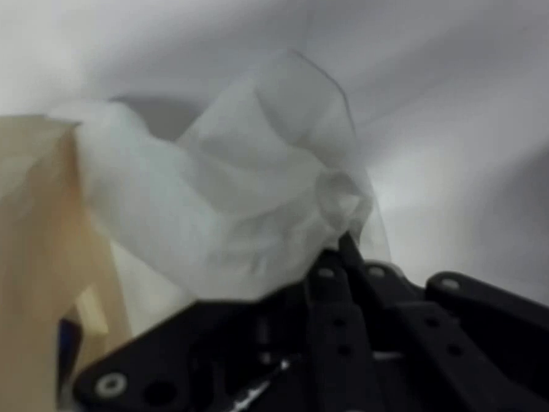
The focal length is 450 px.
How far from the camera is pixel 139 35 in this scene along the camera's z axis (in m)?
0.132

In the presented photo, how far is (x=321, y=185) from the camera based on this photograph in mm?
157

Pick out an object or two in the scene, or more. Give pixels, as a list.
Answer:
- paper towel (213,196)

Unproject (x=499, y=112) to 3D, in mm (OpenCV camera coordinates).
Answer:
(71, -30, 149)

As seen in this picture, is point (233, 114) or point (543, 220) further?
point (543, 220)

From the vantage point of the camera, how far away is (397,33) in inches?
5.32

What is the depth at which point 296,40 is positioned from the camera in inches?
5.32

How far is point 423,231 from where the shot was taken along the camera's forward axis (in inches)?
6.85

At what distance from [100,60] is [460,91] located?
113mm

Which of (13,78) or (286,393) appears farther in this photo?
(13,78)

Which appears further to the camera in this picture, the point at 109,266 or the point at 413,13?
the point at 109,266

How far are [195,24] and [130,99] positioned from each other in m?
0.032

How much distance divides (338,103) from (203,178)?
5.1 cm

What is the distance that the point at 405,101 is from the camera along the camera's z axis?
0.146 metres

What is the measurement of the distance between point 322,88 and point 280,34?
0.021 metres

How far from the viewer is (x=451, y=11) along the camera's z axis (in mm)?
133

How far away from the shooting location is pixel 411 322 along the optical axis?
100 millimetres

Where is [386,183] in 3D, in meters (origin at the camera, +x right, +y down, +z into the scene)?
(0.039, -0.008, 0.162)
